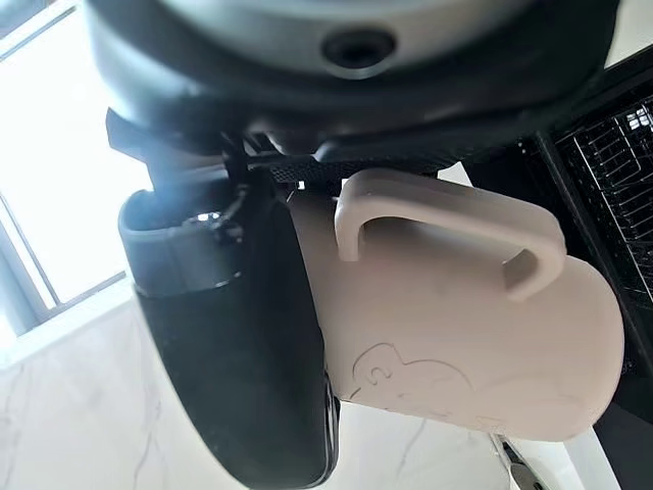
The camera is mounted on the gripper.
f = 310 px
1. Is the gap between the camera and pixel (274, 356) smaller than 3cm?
no
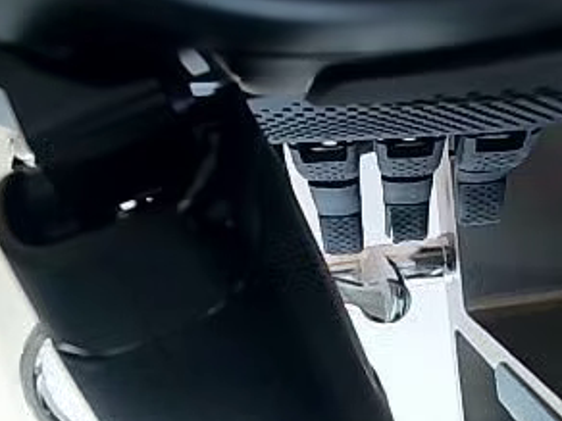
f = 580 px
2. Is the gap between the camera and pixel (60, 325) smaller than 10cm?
yes
